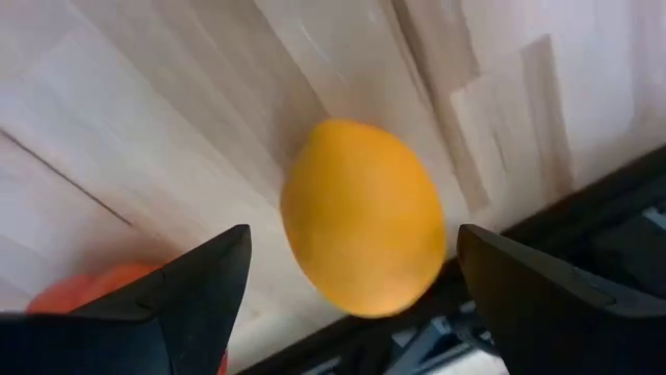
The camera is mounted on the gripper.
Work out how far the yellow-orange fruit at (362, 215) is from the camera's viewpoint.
approximately 102 mm

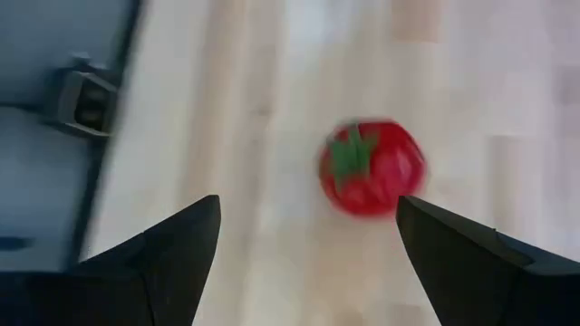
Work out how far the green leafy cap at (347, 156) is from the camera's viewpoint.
approximately 198 mm

